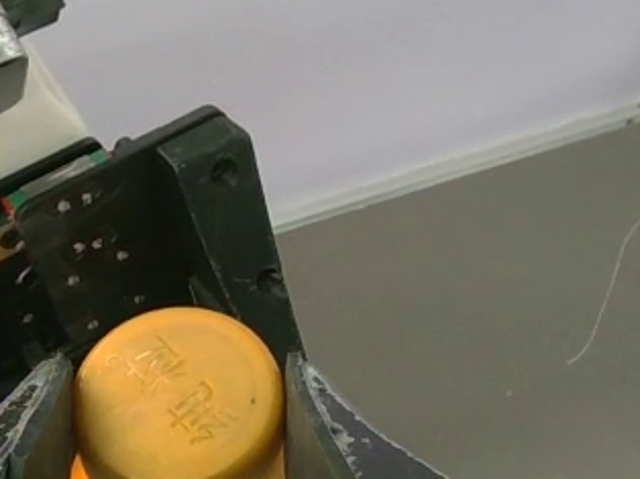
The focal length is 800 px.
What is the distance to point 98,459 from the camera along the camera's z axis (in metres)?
0.132

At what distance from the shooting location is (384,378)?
0.662 metres

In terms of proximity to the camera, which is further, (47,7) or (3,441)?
(47,7)

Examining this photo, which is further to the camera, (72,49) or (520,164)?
(520,164)

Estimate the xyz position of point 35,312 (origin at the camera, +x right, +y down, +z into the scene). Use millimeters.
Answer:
(-73, 19, 199)

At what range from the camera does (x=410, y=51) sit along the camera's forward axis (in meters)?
0.802

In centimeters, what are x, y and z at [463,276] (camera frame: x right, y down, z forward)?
(12.5, 3.3, 73.1)

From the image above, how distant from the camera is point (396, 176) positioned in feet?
2.930

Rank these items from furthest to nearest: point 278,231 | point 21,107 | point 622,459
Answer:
1. point 278,231
2. point 622,459
3. point 21,107

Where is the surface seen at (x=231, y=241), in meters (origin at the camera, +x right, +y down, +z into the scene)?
(-0.023, 0.001, 0.201)

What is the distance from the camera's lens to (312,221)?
0.795 meters

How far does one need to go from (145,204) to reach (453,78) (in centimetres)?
68.1

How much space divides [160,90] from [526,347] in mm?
391

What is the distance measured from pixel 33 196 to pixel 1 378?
0.051 meters

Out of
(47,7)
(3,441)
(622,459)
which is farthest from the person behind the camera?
(622,459)

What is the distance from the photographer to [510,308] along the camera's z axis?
0.702 meters

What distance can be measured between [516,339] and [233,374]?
22.38 inches

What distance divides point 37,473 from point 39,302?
0.119m

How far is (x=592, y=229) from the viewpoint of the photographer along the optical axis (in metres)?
0.759

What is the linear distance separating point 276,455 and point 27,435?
5.1 cm

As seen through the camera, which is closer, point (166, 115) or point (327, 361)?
point (327, 361)

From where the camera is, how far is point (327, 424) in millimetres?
110

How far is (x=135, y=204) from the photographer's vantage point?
200 mm
